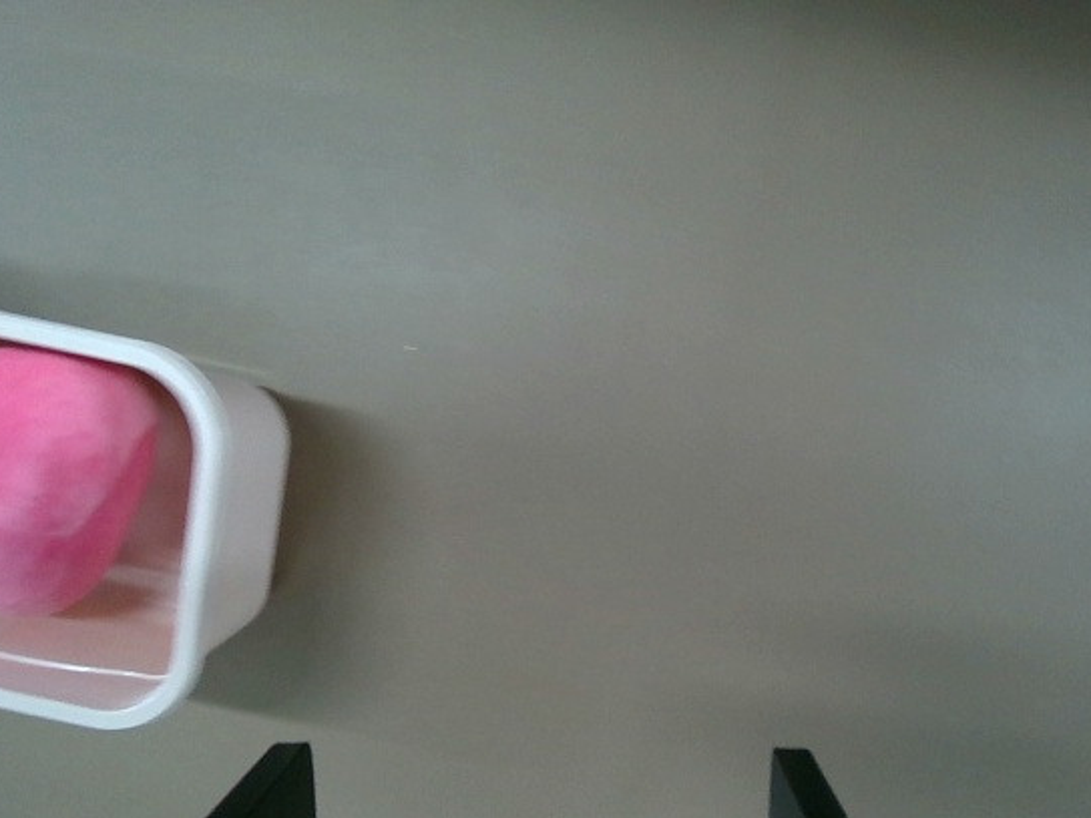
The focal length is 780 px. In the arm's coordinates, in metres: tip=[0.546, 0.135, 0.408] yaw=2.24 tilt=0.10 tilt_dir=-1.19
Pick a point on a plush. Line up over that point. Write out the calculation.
Plush: at (55, 431)
Spot straight below the gripper: (636, 519)
Error right in the picture ≈ -0.341 m
Error up in the picture ≈ 0.070 m
Picture right, in the arm's axes = (cos(yaw), sin(yaw)) = (cos(2.24), sin(2.24)) = (-0.620, 0.784)
Picture up, in the arm's axes = (-sin(yaw), cos(yaw)) = (-0.784, -0.620)
Move = error right × picture right + error up × picture up = -0.341 × (-0.620, 0.784) + 0.070 × (-0.784, -0.620) = (0.157, -0.311) m
New position = tip + move = (0.546, 0.135) + (0.157, -0.311) = (0.703, -0.176) m
Distance to move = √(0.157² + (-0.311)²) = 0.348 m
Already lined up (within 0.02 m)? 0.348 ≥ 0.02, so no
